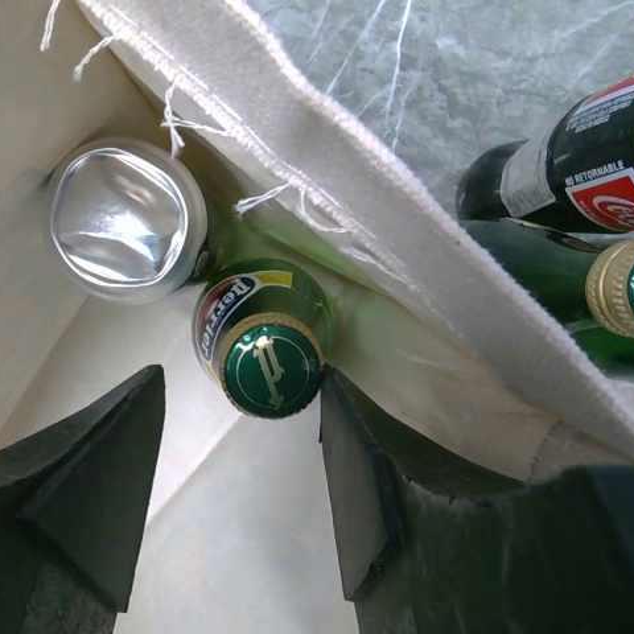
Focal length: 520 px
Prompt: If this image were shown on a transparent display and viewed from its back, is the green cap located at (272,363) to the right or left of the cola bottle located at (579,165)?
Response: Right

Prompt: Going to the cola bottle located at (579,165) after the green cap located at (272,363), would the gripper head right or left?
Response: Right

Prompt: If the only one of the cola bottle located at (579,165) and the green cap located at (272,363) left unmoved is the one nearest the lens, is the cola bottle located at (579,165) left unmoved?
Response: No

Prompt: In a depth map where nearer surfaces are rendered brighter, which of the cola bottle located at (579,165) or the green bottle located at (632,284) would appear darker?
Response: The cola bottle

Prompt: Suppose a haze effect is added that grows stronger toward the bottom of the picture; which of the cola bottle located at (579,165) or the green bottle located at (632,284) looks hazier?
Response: The green bottle

